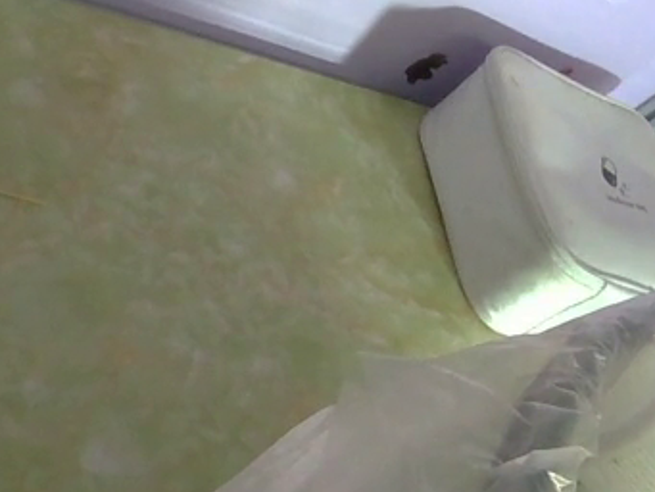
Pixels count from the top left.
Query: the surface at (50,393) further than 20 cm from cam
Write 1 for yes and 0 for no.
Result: 1
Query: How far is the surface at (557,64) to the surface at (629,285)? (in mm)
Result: 271 mm.
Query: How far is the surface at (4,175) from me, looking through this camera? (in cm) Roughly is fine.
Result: 40 cm.
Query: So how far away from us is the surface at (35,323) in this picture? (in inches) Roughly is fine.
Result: 15 in.
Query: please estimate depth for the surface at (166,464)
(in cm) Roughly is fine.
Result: 38 cm.
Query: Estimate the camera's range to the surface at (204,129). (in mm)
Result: 514 mm.
